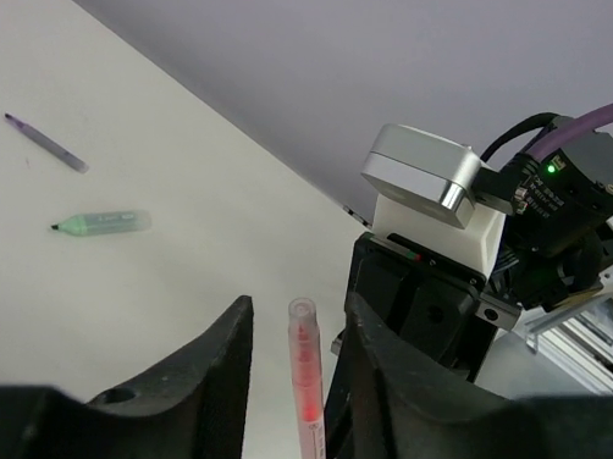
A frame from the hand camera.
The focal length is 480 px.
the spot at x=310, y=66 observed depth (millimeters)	717
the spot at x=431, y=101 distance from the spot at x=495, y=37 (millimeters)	114
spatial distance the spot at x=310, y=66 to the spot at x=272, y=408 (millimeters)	486
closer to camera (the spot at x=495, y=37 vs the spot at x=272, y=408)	spot at x=272, y=408
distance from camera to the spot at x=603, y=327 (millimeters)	971
